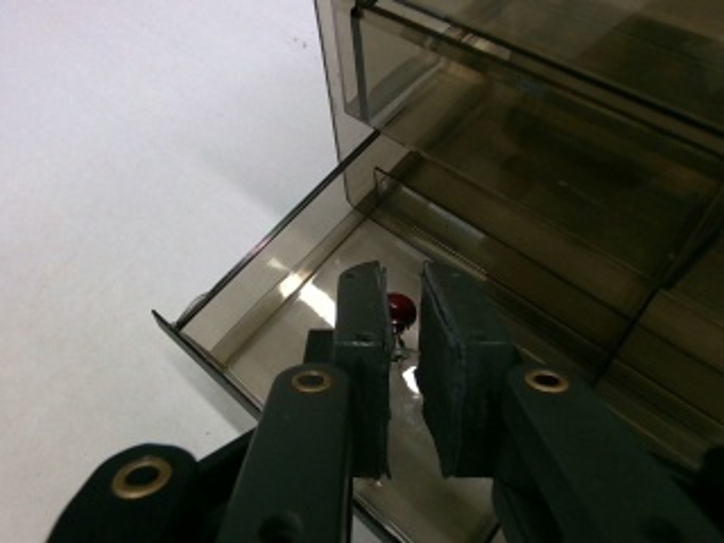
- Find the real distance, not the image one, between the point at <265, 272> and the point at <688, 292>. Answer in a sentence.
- distance from the point at <265, 272> to the point at <688, 292> is roughly 87 millimetres
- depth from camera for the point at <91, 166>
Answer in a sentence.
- The scene depth at the point at <91, 166> is 172 millimetres.
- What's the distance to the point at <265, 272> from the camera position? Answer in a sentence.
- The distance between the lens and the point at <265, 272> is 119 millimetres.
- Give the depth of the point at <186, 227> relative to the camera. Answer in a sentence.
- The point at <186, 227> sits 154 millimetres from the camera.
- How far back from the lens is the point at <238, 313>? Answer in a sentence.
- From where the picture was taken, the point at <238, 313> is about 119 millimetres away.
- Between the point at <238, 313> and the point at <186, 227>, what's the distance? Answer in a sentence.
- Taking depth into account, the point at <238, 313> and the point at <186, 227> are 49 millimetres apart.
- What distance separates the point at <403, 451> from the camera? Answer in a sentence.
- Judging by eye, the point at <403, 451> is 115 millimetres from the camera.
